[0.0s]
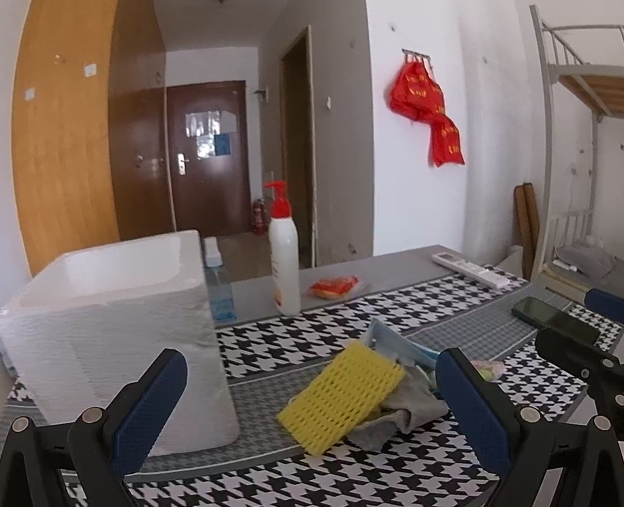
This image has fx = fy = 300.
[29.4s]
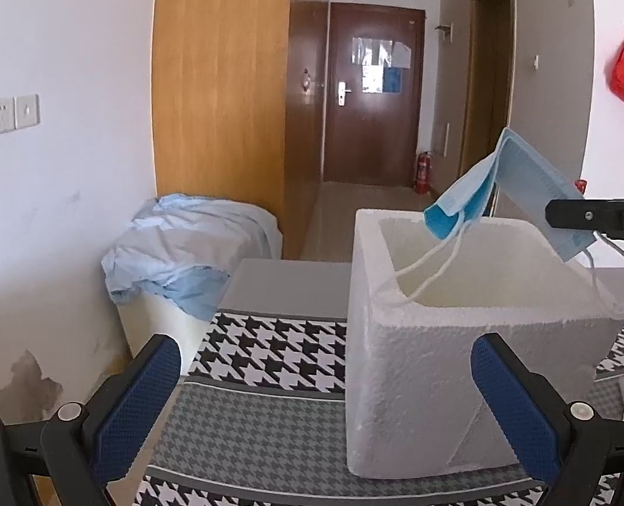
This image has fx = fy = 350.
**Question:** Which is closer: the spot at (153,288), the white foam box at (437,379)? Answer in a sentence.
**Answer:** The closer one is the white foam box at (437,379).

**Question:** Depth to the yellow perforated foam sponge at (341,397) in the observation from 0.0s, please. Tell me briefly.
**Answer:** Maybe 24.8 cm.

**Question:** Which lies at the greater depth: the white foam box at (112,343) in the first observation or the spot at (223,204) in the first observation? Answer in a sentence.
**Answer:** The spot at (223,204) in the first observation, it's more distant.

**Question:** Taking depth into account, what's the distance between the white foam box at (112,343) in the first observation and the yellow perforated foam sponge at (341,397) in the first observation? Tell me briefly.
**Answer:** Somewhere around 19.4 cm.

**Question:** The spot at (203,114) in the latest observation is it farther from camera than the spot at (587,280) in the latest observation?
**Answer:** Yep

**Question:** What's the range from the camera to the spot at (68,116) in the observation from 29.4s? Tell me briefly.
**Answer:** Roughly 82.5 cm.

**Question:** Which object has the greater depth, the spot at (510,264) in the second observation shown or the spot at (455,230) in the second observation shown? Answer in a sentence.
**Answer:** My answer is the spot at (510,264) in the second observation shown.

